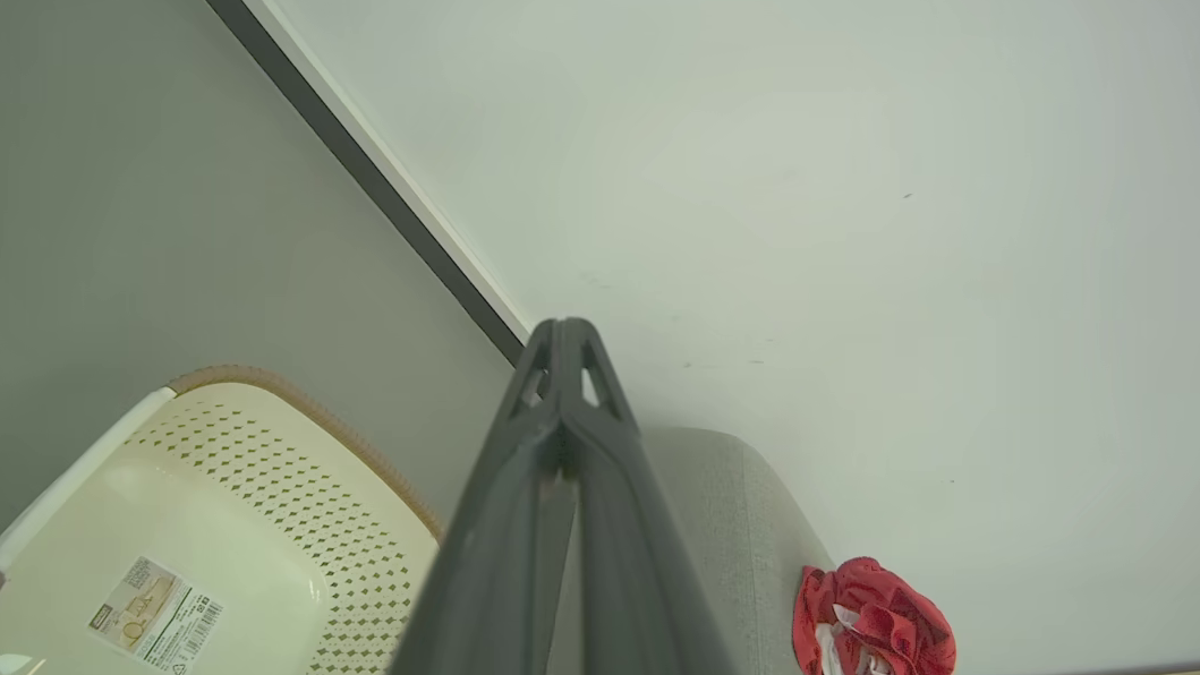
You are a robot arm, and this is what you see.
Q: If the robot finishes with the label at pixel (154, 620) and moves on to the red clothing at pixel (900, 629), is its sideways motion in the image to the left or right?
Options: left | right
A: right
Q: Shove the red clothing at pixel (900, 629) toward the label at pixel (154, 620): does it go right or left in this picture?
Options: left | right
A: left
